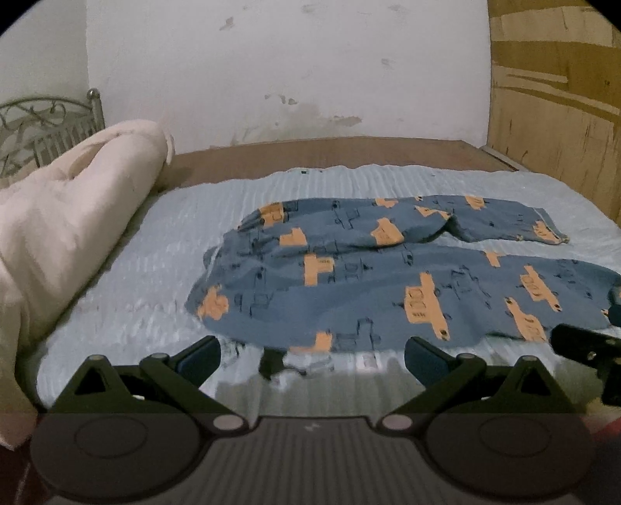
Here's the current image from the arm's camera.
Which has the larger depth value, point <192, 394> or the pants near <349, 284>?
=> pants near <349, 284>
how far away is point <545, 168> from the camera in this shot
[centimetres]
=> 85.9
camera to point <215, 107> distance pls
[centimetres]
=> 130.7
